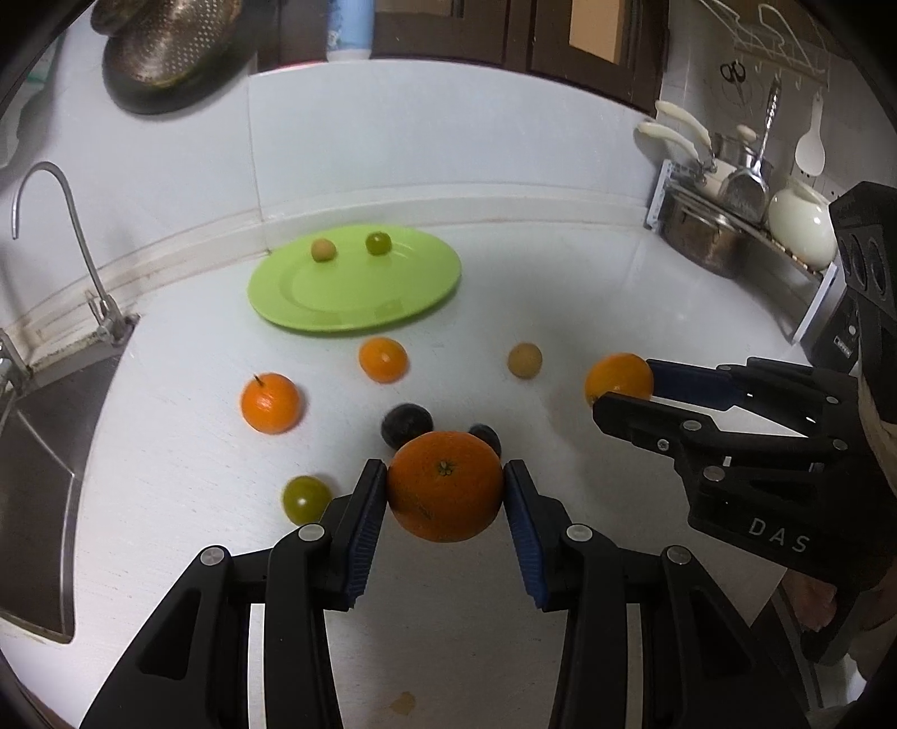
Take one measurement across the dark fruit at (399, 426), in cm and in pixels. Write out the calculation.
Real size ≈ 3.0 cm
Edge pixels: (382, 436), (427, 411)
Apparent size = √((427 − 382)² + (436 − 411)²) = 51 px
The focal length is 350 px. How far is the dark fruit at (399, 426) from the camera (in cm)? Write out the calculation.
Distance = focal length × real size ÷ apparent size = 350 × 3.0 ÷ 51 = 20.6 cm
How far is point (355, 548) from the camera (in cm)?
6.9
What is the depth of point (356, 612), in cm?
13.7
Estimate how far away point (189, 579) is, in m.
0.051
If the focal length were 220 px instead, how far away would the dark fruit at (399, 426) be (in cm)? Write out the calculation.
Distance = focal length × real size ÷ apparent size = 220 × 3.0 ÷ 51 = 12.9 cm
